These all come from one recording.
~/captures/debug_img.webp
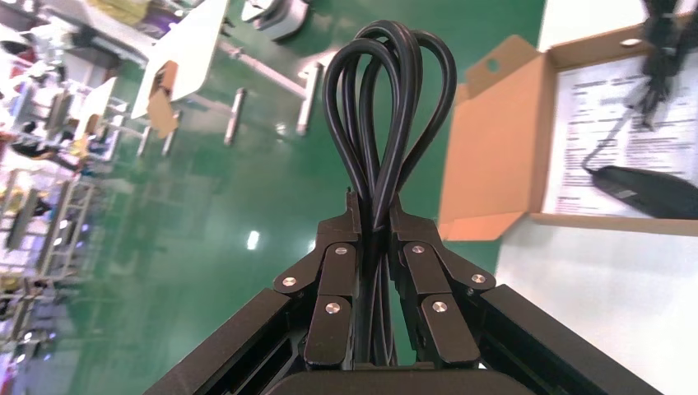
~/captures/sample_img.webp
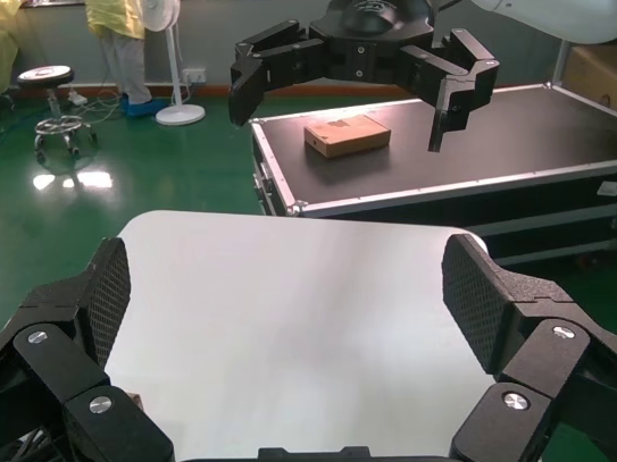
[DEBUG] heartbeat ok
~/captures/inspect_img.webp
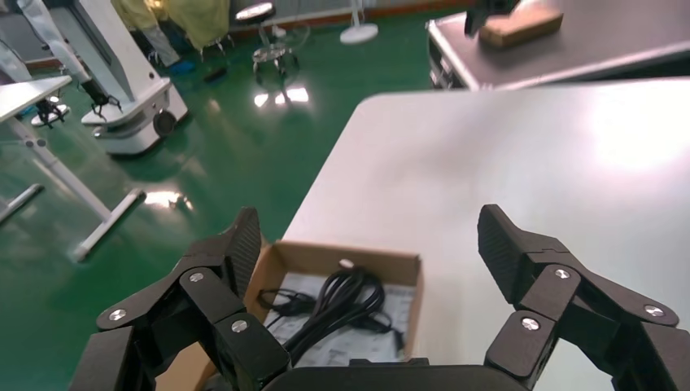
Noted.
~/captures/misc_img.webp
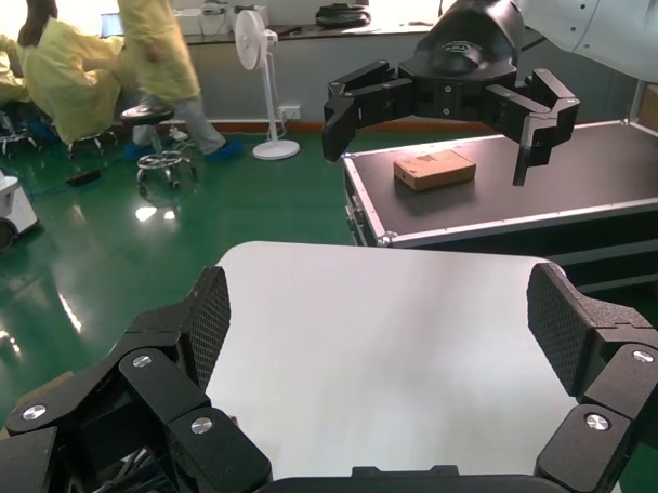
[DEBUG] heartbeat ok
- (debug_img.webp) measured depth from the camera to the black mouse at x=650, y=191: 41.1 centimeters
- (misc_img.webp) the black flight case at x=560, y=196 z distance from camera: 150.9 centimeters
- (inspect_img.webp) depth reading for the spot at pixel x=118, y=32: 209.5 centimeters
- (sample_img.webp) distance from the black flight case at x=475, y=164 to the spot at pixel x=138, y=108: 259.1 centimeters
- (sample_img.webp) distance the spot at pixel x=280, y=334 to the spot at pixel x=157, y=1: 296.7 centimeters
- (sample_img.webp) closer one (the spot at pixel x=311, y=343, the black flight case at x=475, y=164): the spot at pixel x=311, y=343
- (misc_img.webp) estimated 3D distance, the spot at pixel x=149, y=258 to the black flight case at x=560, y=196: 184.8 centimeters
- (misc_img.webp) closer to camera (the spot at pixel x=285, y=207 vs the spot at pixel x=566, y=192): the spot at pixel x=566, y=192
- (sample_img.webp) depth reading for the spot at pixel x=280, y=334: 63.9 centimeters
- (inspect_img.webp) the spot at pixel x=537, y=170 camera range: 50.1 centimeters
